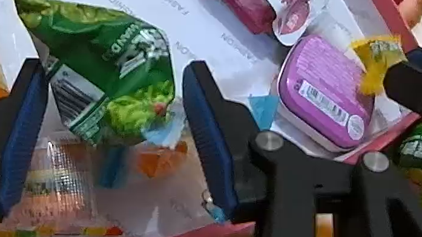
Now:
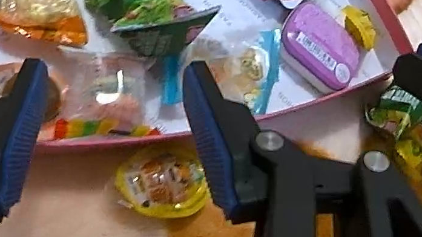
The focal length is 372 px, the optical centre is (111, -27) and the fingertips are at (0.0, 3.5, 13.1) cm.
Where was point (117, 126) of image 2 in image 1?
[60, 231]
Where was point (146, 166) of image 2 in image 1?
out of view
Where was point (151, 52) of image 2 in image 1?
[105, 129]
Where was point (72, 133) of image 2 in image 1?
out of view
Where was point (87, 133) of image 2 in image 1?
out of view
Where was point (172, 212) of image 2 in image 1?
out of view
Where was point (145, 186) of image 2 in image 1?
out of view
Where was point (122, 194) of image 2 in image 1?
out of view
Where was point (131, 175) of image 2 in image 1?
out of view
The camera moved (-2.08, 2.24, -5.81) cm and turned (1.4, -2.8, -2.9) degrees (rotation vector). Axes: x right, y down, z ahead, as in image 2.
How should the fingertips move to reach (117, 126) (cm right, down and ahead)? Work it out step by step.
Same point in image 1: (60, 231)
Lens distortion: too large to triangulate
Depth ≈ 15.7 cm
Right of the camera ≈ 0.2 cm
Down from the camera ≈ 6.9 cm
Offset = (right, down, depth) - fingertips = (0.2, 6.9, 15.7) - (0.0, 3.5, 13.1) = (0.2, 3.4, 2.6) cm
Would the fingertips close on that exact spot? no
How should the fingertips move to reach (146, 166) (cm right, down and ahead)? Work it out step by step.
Same point in image 1: out of view, so can't triangulate
Depth ≈ 14.7 cm
Right of the camera ≈ 1.5 cm
Down from the camera ≈ 8.4 cm
Offset = (right, down, depth) - fingertips = (1.5, 8.4, 14.7) - (0.0, 3.5, 13.1) = (1.5, 4.9, 1.6) cm
Would the fingertips close on that exact spot? no
